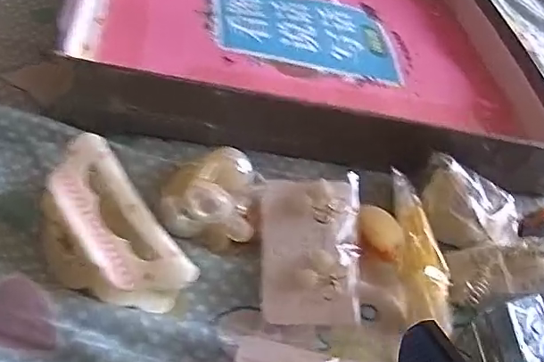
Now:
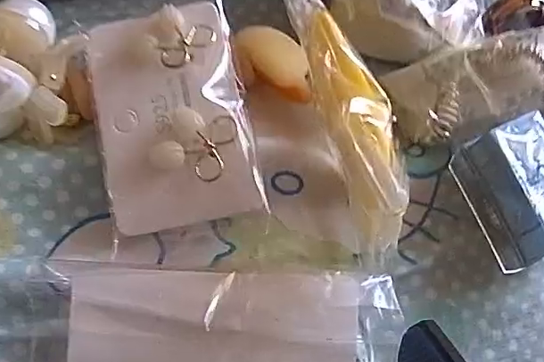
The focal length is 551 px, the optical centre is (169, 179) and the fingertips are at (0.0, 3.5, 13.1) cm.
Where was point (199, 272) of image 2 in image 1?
[317, 353]
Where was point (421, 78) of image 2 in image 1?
[467, 259]
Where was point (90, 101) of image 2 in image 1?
[258, 229]
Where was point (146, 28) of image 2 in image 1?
[304, 191]
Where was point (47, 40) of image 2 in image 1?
[245, 182]
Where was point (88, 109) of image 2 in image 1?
[255, 234]
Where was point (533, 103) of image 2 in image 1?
[538, 289]
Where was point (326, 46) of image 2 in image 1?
[416, 229]
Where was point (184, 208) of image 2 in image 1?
[307, 313]
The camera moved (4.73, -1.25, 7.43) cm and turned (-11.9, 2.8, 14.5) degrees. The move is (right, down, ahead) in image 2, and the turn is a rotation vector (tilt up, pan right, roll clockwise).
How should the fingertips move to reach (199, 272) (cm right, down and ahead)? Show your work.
Same point in image 1: (317, 353)
Lens distortion: too large to triangulate
Depth ≈ 12.7 cm
Right of the camera = (x − centre x) × depth / focal length = (199 − 169) × 12.7 / 551 = 0.7 cm
Down from the camera = (y − centre y) × depth / focal length = (272 − 179) × 12.7 / 551 = 2.1 cm
Offset = (right, down, depth) − fingertips = (0.7, 2.1, 12.7) − (0.0, 3.5, 13.1) = (0.7, -1.4, -0.4) cm
Between the fingers? maybe
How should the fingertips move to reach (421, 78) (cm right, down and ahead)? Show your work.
Same point in image 1: (467, 259)
Lens distortion: too large to triangulate
Depth ≈ 16.9 cm
Right of the camera ≈ 8.4 cm
Down from the camera ≈ -3.4 cm
Offset = (right, down, depth) − fingertips = (8.4, -3.4, 16.9) − (0.0, 3.5, 13.1) = (8.4, -6.9, 3.8) cm
Between the fingers? no
